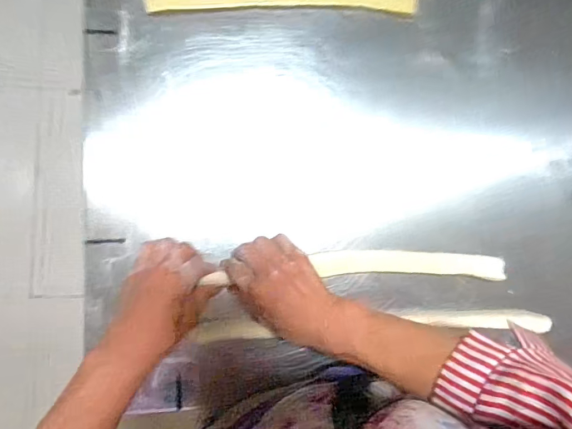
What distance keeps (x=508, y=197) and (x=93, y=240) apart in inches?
20.34

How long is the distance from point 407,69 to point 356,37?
0.274 feet

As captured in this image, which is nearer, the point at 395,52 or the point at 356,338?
the point at 356,338

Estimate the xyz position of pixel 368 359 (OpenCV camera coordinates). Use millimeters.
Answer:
(73, 127, 359)

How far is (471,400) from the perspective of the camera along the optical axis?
0.30 m

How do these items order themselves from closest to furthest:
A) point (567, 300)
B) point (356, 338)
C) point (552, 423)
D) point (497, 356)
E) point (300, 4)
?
point (552, 423)
point (497, 356)
point (356, 338)
point (300, 4)
point (567, 300)

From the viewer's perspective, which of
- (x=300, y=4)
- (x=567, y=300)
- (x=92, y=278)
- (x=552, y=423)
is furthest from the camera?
(x=567, y=300)

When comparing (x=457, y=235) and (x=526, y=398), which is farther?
(x=457, y=235)

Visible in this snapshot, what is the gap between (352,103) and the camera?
21.41 inches

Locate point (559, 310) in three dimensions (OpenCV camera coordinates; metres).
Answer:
(0.367, 0.129, 0.549)

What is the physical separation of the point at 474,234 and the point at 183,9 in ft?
1.54

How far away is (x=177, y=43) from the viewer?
471 millimetres

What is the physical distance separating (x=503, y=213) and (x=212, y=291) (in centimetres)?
39.5

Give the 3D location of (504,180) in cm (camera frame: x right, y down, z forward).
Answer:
(28.9, -4.6, 54.2)

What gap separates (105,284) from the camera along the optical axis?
437 mm

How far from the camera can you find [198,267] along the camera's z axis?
406 mm

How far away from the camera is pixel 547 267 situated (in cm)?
54.2

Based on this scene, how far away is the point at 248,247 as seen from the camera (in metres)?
0.41

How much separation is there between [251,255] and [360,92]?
0.28 meters

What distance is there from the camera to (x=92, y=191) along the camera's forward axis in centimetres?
44.6

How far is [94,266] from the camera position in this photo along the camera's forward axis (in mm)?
438

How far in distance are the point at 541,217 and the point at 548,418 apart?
0.34 m

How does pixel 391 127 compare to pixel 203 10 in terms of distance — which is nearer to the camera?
pixel 203 10
